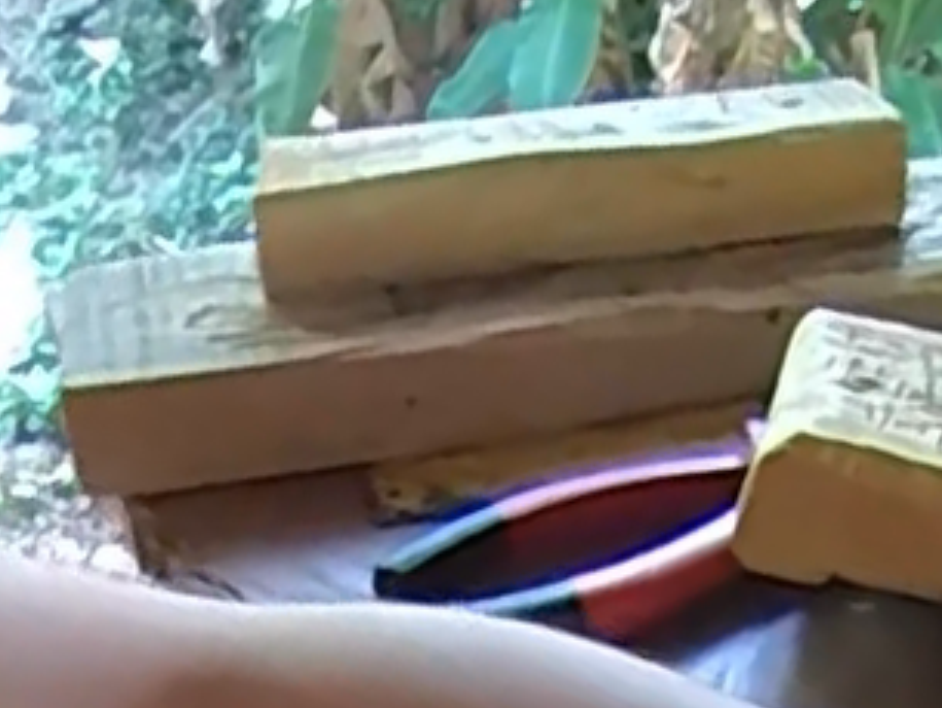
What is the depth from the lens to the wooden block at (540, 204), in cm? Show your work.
Opposite edges: (253, 225), (908, 155)
Actual size across the line of sight ≈ 22.4 cm
Size in the image = √((908 - 253)² + (225 - 155)²) = 659 px
Focal length ≈ 1830 px
Distance = focal length · actual size / size in the image = 1830 · 22.4 / 659 = 62.2 cm
